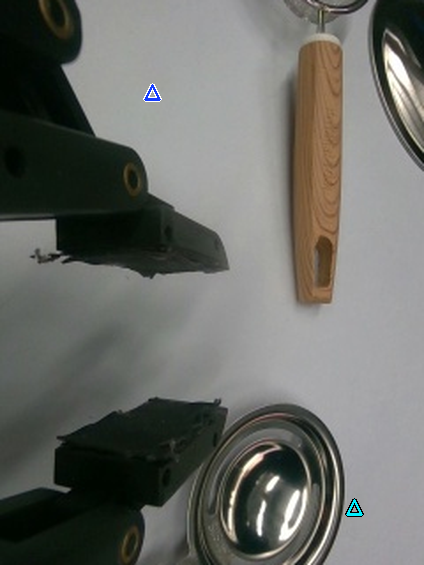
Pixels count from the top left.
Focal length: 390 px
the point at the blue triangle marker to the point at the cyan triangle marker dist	21 cm
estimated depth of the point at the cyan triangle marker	18 cm
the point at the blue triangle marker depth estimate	16 cm
